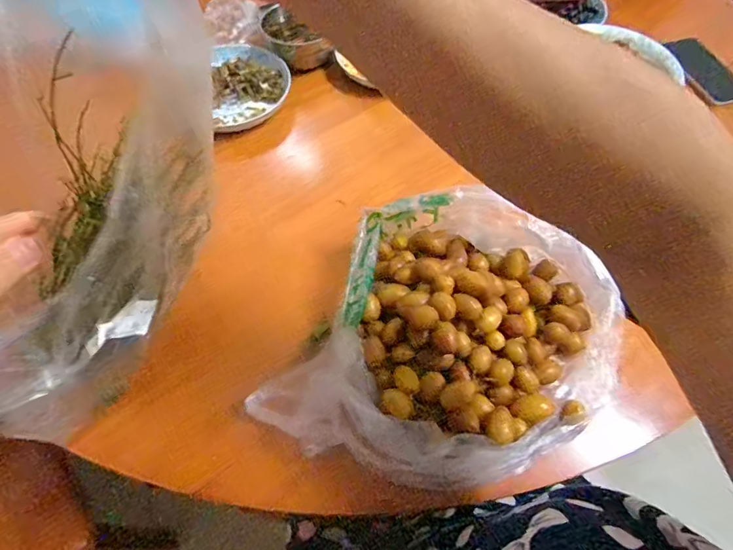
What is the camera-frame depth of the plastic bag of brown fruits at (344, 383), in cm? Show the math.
Edge pixels: (482, 185), (310, 453)
Physical size parallel to the image plane ≈ 30.9 cm
Size in the image = √((482 − 310)² + (453 − 185)²) = 318 px
Focal length ≈ 440 px
Depth = focal length × physical size / size in the image = 440 × 30.9 / 318 = 42.8 cm
